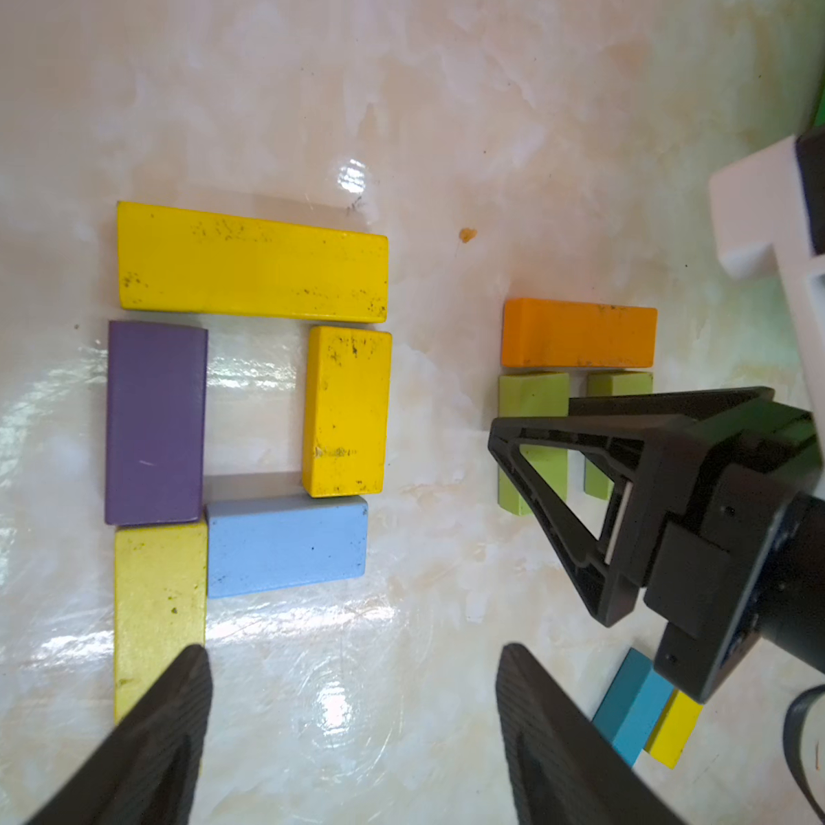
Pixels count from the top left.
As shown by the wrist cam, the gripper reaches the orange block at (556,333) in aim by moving up.
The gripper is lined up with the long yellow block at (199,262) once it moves 5.1 cm left and 6.0 cm up.
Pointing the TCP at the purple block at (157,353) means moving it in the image up.
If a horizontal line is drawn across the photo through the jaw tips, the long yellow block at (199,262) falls above it.
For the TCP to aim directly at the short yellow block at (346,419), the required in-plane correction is 0.5 cm left and 0.6 cm up.
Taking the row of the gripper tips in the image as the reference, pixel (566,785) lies below it.
